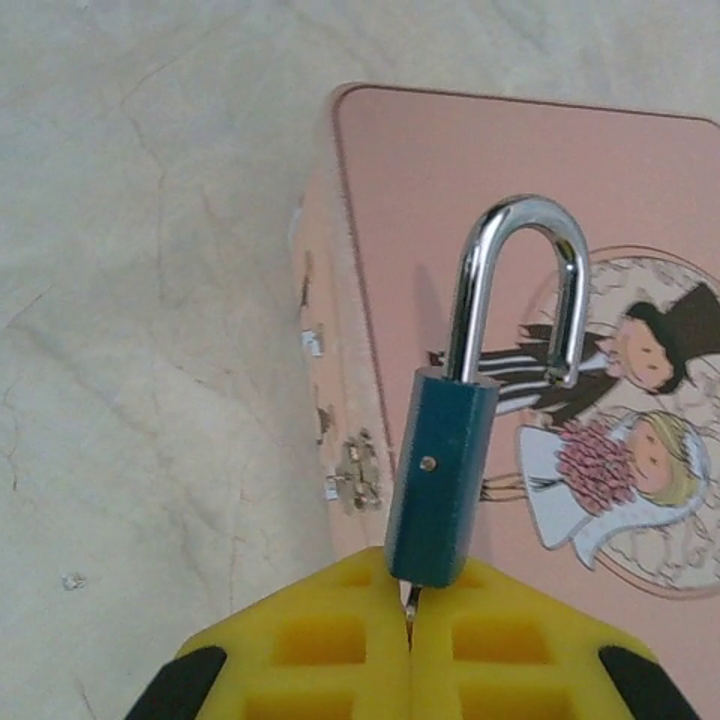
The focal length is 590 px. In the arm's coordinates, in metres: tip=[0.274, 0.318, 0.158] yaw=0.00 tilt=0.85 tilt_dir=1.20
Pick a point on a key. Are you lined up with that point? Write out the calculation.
Key: pixel (411, 603)
Where the gripper would land, going straight down: (265, 568)
Offset right in the picture: about -0.007 m (as if seen from straight overhead; perspective puts the point's pixel right of the landing spot)
Offset up in the picture: about -0.001 m
Picture right, in the arm's axes = (cos(yaw), sin(yaw)) = (cos(0.00), sin(0.00)) = (1.000, 0.000)
Picture up, in the arm's axes = (-sin(yaw), cos(yaw)) = (0.000, 1.000)
Move = offset right * picture right + offset up * picture up = -0.007 * (1.000, 0.000) + (-0.001) * (0.000, 1.000) = (-0.007, -0.001) m
New position = tip + move = (0.274, 0.318) + (-0.007, -0.001) = (0.267, 0.317) m
Length of the move = sqrt((-0.007)^2 + (-0.001)^2) = 0.007 m
Lined up (within 0.02 m)? 0.007 < 0.02, so yes
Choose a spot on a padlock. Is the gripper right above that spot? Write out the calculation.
Padlock: pixel (438, 473)
Where the gripper would land, going straight down: (265, 568)
Offset right in the picture: about -0.007 m (as if seen from straight overhead; perspective puts the point's pixel right of the landing spot)
Offset up in the picture: about 0.014 m
Picture right, in the arm's axes = (cos(yaw), sin(yaw)) = (cos(0.00), sin(0.00)) = (1.000, 0.000)
Picture up, in the arm's axes = (-sin(yaw), cos(yaw)) = (0.000, 1.000)
Move = offset right * picture right + offset up * picture up = -0.007 * (1.000, 0.000) + 0.014 * (0.000, 1.000) = (-0.007, 0.014) m
New position = tip + move = (0.274, 0.318) + (-0.007, 0.014) = (0.267, 0.332) m
Length of the move = sqrt((-0.007)^2 + 0.014^2) = 0.016 m
Lined up (within 0.02 m)? 0.016 < 0.02, so yes
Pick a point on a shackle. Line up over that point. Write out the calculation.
Shackle: pixel (530, 212)
Where the gripper would land, going straight down: (265, 568)
Offset right in the picture: about 0.002 m
Offset up in the picture: about 0.045 m
Picture right, in the arm's axes = (cos(yaw), sin(yaw)) = (cos(0.00), sin(0.00)) = (1.000, 0.000)
Picture up, in the arm's axes = (-sin(yaw), cos(yaw)) = (0.000, 1.000)
Move = offset right * picture right + offset up * picture up = 0.002 * (1.000, 0.000) + 0.045 * (0.000, 1.000) = (0.002, 0.045) m
New position = tip + move = (0.274, 0.318) + (0.002, 0.045) = (0.276, 0.363) m
Length of the move = sqrt(0.002^2 + 0.045^2) = 0.045 m
Lined up already (within 0.02 m)? 0.045 >= 0.02, so no
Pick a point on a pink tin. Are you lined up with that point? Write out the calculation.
Pink tin: pixel (423, 165)
Where the gripper would land, going straight down: (265, 568)
Offset right in the picture: about 0.029 m
Offset up in the picture: about 0.122 m
Picture right, in the arm's axes = (cos(yaw), sin(yaw)) = (cos(0.00), sin(0.00)) = (1.000, 0.000)
Picture up, in the arm's axes = (-sin(yaw), cos(yaw)) = (0.000, 1.000)
Move = offset right * picture right + offset up * picture up = 0.029 * (1.000, 0.000) + 0.122 * (0.000, 1.000) = (0.029, 0.122) m
New position = tip + move = (0.274, 0.318) + (0.029, 0.122) = (0.303, 0.440) m
Length of the move = sqrt(0.029^2 + 0.122^2) = 0.125 m
Lined up (within 0.02 m)? 0.125 >= 0.02, so no
